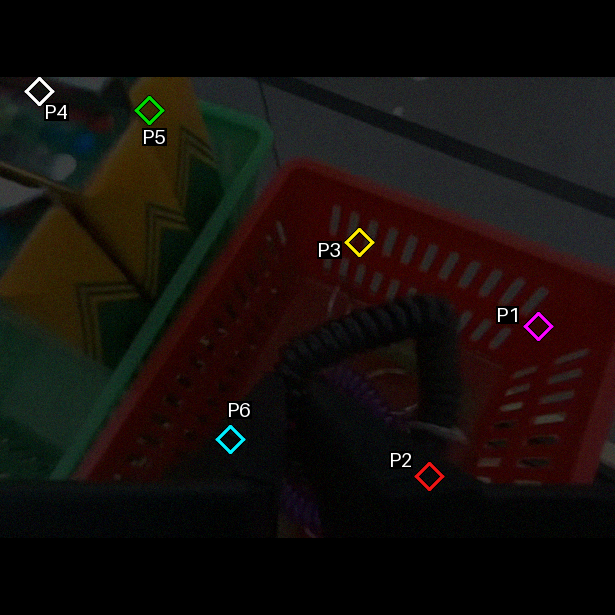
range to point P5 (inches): 4
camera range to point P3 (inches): 6
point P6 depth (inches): 3
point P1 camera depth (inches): 6
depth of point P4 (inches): 4
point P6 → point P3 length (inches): 4
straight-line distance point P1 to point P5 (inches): 5
